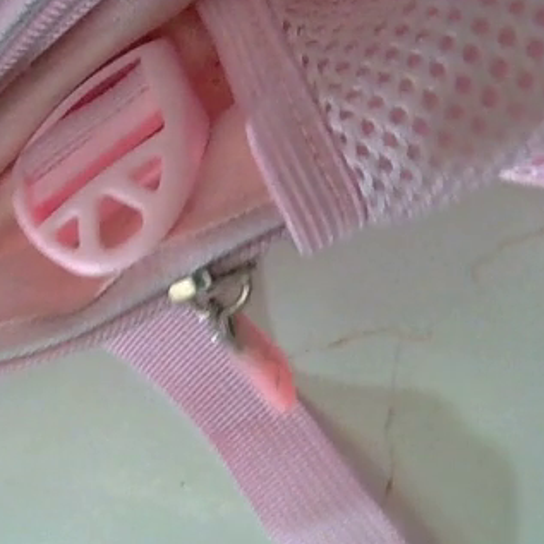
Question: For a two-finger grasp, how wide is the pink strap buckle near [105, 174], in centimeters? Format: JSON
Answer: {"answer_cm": 3.4}

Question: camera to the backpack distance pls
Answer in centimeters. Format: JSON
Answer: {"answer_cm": 10.4}

